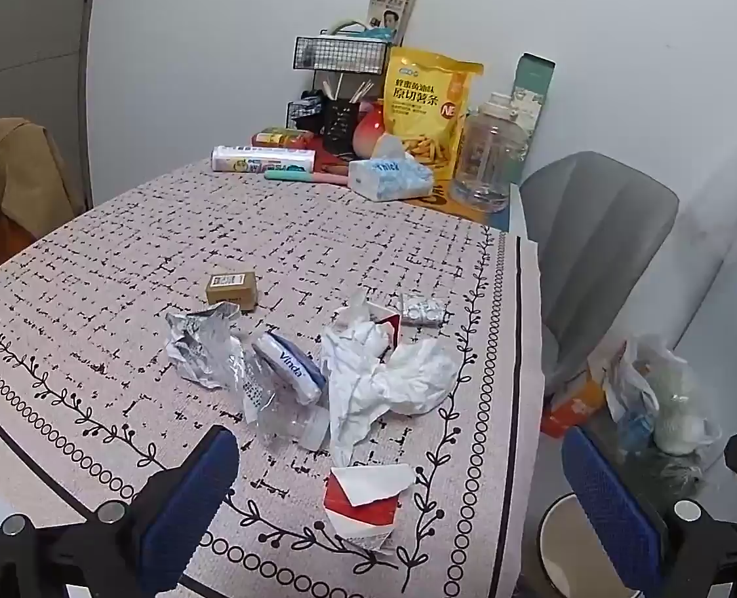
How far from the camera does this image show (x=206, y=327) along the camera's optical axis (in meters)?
0.29

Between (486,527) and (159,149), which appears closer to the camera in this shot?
(486,527)

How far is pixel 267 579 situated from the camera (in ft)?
0.62

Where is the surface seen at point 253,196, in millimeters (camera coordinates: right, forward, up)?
(-193, 639, 171)

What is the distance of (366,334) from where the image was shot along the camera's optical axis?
34.3 centimetres

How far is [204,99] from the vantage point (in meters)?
1.25

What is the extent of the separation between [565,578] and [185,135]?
5.964 feet

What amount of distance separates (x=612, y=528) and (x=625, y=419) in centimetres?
116.3

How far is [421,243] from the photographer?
581 mm

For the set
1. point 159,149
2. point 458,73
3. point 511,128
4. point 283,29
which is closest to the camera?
point 511,128

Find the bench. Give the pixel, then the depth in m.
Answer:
(71,302), 0.359 m

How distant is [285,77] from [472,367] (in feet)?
3.76

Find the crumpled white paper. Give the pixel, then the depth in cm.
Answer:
(379, 380), 27.7 cm

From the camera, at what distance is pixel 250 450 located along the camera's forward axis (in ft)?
0.87

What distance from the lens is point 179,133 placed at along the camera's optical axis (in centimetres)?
135.0

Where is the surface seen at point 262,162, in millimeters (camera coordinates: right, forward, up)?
(-204, 722, 260)

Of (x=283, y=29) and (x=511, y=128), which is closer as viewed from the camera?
(x=511, y=128)

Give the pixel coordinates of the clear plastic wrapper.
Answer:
[267,393]

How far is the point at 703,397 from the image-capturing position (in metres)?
0.79

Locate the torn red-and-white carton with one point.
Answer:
[362, 508]

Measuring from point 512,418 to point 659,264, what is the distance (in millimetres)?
1078
